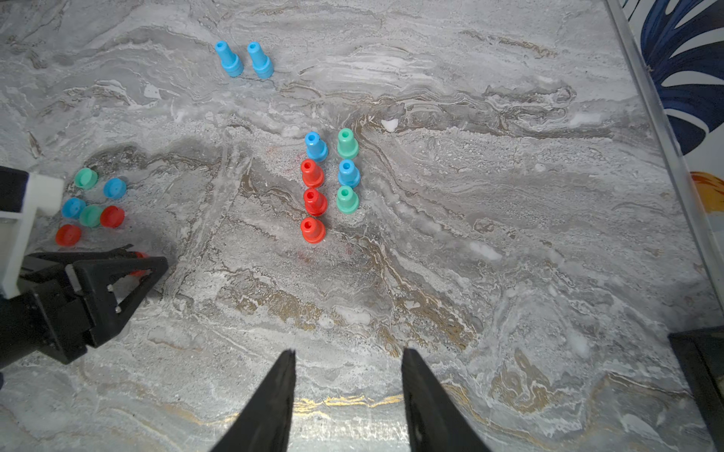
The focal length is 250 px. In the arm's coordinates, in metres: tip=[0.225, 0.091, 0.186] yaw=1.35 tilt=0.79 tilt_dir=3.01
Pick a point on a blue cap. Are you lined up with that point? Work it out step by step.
Blue cap: pixel (114, 189)
Where the gripper would land if lowered straight down: (367, 330)
Error right in the image ≈ -0.328 m
Error up in the image ≈ 0.155 m
Image right, in the arm's axes = (cos(yaw), sin(yaw)) = (cos(1.35), sin(1.35)) = (0.219, 0.976)
Image up, in the arm's axes = (-sin(yaw), cos(yaw)) = (-0.976, 0.219)
Move = error right × image right + error up × image up = -0.328 × (0.219, 0.976) + 0.155 × (-0.976, 0.219) = (-0.223, -0.286) m
Target = tip + move = (0.225, 0.091) + (-0.223, -0.286) = (0.002, -0.195) m
Distance to move = √((-0.223)² + (-0.286)²) = 0.363 m
Lined up (within 0.02 m)? 0.363 ≥ 0.02, so no
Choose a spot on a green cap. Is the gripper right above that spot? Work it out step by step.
Green cap: pixel (348, 200)
Where the gripper would land if lowered straight down: (367, 330)
Error right in the image ≈ -0.017 m
Error up in the image ≈ 0.122 m
Image right, in the arm's axes = (cos(yaw), sin(yaw)) = (cos(1.35), sin(1.35)) = (0.219, 0.976)
Image up, in the arm's axes = (-sin(yaw), cos(yaw)) = (-0.976, 0.219)
Move = error right × image right + error up × image up = -0.017 × (0.219, 0.976) + 0.122 × (-0.976, 0.219) = (-0.123, 0.010) m
Target = tip + move = (0.225, 0.091) + (-0.123, 0.010) = (0.102, 0.101) m
Distance to move = √((-0.123)² + 0.010²) = 0.123 m
Lined up (within 0.02 m)? 0.123 ≥ 0.02, so no
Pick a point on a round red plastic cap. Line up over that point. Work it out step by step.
Round red plastic cap: pixel (69, 232)
Where the gripper would land if lowered straight down: (367, 330)
Error right in the image ≈ -0.376 m
Error up in the image ≈ 0.101 m
Image right, in the arm's axes = (cos(yaw), sin(yaw)) = (cos(1.35), sin(1.35)) = (0.219, 0.976)
Image up, in the arm's axes = (-sin(yaw), cos(yaw)) = (-0.976, 0.219)
Move = error right × image right + error up × image up = -0.376 × (0.219, 0.976) + 0.101 × (-0.976, 0.219) = (-0.181, -0.345) m
Target = tip + move = (0.225, 0.091) + (-0.181, -0.345) = (0.044, -0.254) m
Distance to move = √((-0.181)² + (-0.345)²) = 0.390 m
Lined up before the move (within 0.02 m)? 0.390 ≥ 0.02, so no
